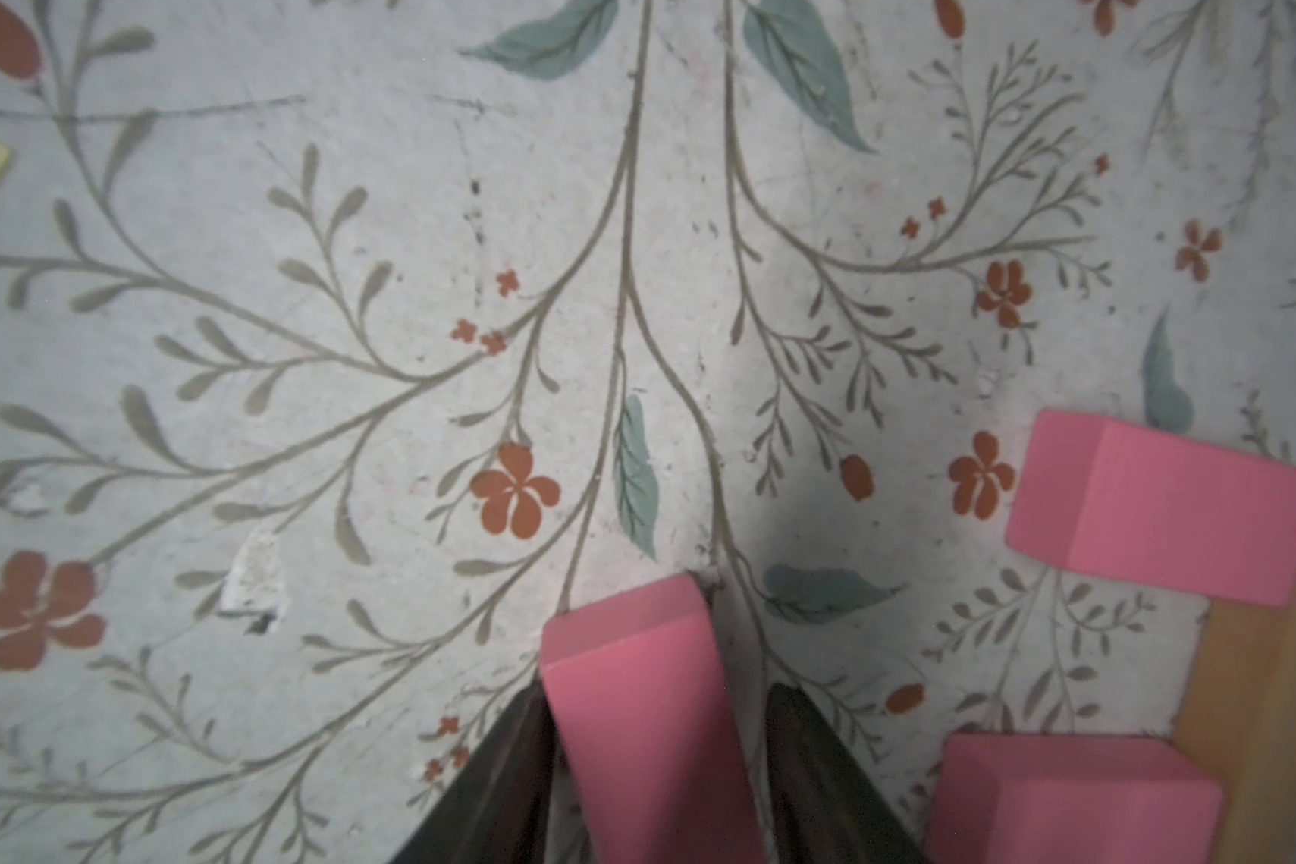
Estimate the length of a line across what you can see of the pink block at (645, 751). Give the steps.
Real span ≈ 2.8 cm
Edges: (571, 771), (736, 728)
Apparent span = √((736 - 571)² + (771 - 728)²) = 171 px
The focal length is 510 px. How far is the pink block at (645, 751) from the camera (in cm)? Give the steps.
Depth = focal length × real span / apparent span = 510 × 2.8 / 171 = 8.4 cm
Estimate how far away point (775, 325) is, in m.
0.097
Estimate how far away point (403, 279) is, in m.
0.084
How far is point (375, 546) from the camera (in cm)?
8.8
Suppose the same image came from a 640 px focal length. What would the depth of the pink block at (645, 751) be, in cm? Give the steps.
Depth = focal length × real span / apparent span = 640 × 2.8 / 171 = 10.5 cm
